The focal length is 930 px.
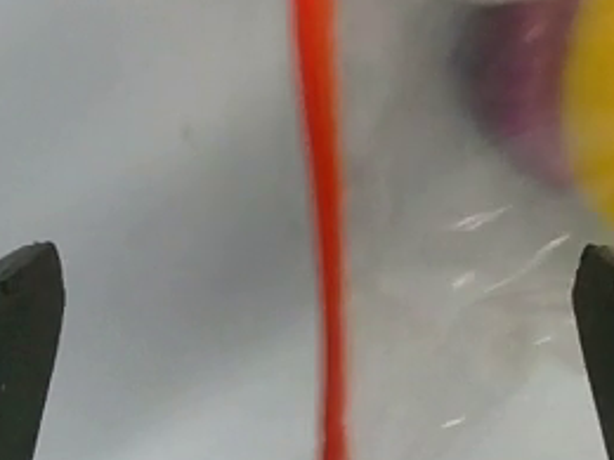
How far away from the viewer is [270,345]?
0.28 meters

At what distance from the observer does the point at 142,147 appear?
26.7 centimetres

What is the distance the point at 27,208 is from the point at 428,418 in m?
0.14

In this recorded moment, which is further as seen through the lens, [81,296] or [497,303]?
[497,303]

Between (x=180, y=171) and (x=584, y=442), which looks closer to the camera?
(x=180, y=171)

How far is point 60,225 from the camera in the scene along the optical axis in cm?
26.4

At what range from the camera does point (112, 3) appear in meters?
0.26

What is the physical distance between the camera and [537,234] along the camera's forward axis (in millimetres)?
298

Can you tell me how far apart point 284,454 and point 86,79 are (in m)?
0.13

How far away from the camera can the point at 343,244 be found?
0.931 feet

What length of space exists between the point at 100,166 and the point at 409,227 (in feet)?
0.31

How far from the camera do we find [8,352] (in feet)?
0.42

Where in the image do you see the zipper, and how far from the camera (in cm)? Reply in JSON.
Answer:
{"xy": [319, 62], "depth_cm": 27.5}

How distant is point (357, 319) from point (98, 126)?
9.8cm

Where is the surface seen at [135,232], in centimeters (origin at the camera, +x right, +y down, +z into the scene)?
(-4.9, 0.0, 26.9)

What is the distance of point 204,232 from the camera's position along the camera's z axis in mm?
274

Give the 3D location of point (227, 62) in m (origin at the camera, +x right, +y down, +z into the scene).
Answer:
(-0.023, -0.049, 0.269)

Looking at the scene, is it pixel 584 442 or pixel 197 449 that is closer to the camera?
pixel 197 449
